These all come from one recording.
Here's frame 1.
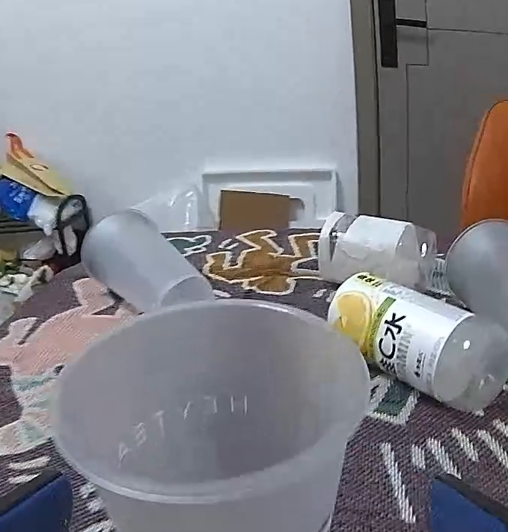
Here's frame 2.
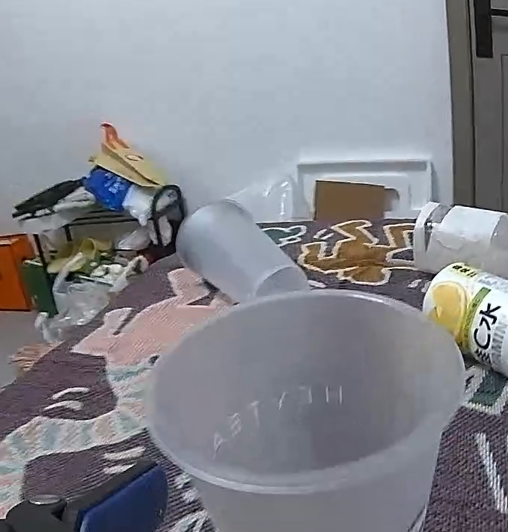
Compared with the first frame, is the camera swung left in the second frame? yes
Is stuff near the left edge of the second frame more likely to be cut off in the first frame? yes
